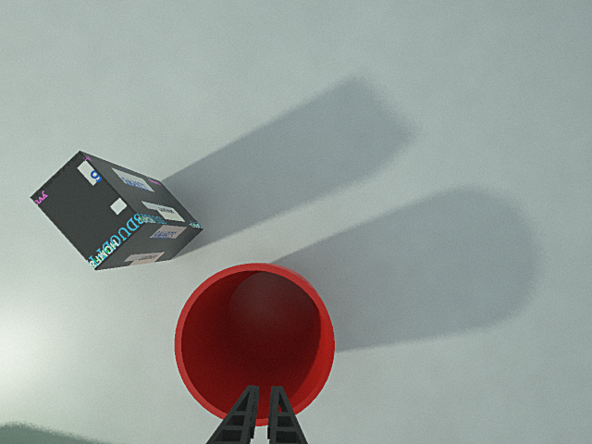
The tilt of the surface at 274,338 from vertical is 90 degrees.
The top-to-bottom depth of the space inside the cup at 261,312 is 3.3 in.
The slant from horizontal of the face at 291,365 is 84 degrees.
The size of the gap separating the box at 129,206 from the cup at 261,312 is 1.4 in.
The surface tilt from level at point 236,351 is 84 degrees.
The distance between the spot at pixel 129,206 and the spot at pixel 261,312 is 5.0 in.
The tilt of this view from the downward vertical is 3 degrees.
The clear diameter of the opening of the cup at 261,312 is 2.8 in.
